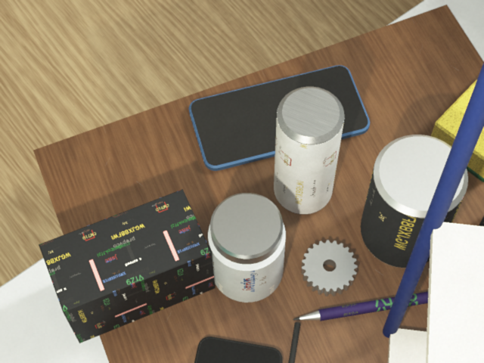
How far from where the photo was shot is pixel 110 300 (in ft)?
2.412

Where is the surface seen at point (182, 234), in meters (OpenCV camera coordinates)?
(-0.047, 0.042, 0.745)

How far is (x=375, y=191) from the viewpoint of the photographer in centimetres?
73.8

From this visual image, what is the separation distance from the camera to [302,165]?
29.74 inches

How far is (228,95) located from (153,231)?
0.195m

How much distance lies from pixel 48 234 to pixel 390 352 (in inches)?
42.16

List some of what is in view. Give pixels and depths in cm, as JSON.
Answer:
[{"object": "phone", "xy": [252, 116], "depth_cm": 87.7}, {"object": "gear", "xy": [324, 277], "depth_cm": 79.8}]

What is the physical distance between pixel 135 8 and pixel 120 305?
1.303m

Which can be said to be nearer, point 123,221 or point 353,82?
point 123,221

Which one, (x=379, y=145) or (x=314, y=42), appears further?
(x=314, y=42)

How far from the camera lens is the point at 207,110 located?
881 millimetres

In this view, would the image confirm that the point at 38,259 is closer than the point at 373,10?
Yes

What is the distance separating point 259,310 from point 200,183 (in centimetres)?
13.3

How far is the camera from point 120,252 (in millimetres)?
739

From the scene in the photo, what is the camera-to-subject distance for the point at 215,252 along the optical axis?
0.738 m

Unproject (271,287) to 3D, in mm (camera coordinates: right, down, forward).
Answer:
(24, 89, 785)

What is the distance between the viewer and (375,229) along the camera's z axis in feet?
2.548

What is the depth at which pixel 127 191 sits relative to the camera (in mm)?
852
